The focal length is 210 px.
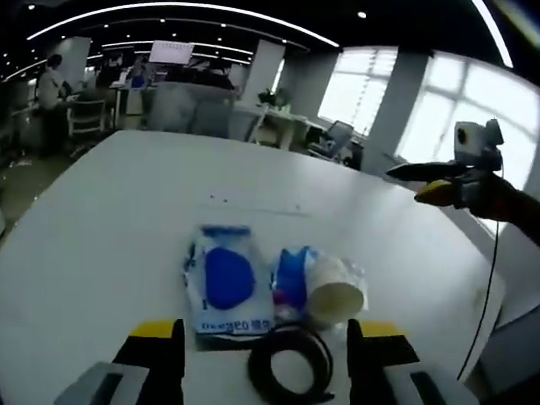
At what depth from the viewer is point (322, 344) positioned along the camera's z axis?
230 mm

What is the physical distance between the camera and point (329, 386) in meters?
0.179

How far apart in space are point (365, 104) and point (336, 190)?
327.5cm

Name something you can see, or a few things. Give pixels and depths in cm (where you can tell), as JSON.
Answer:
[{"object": "white table", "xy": [86, 227]}, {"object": "blue packet", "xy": [223, 292], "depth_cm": 26.8}, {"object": "black cable coil", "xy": [288, 367]}, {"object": "blue wrapper", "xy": [291, 273], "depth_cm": 32.0}]

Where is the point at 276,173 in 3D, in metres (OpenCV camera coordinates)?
(0.021, -0.096, 0.701)

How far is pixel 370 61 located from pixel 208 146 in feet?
12.611

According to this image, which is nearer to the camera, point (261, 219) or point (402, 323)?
point (402, 323)

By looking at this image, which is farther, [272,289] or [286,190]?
[286,190]

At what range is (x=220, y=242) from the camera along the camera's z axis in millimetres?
356

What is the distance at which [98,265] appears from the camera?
0.240 meters

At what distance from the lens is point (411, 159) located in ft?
7.540

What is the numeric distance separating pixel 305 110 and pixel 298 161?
4.709m

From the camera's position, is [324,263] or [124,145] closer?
[324,263]

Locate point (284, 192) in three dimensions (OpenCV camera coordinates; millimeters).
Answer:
(40, -28, 592)

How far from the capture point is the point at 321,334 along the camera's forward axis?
24.6 cm

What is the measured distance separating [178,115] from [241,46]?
217.62 inches

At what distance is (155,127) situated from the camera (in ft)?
3.233

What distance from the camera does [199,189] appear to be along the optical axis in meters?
0.498
